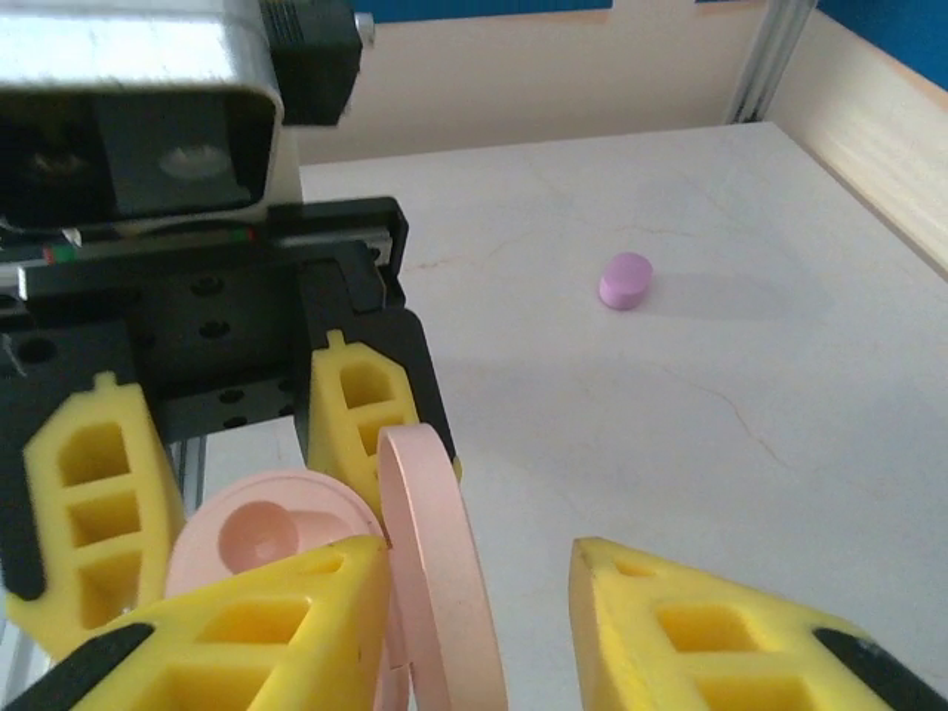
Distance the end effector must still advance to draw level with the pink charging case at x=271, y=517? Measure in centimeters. Something like 1.7 cm.
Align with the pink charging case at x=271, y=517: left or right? The answer is left.
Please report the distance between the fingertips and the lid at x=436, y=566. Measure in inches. I'd put it at 0.8 in.
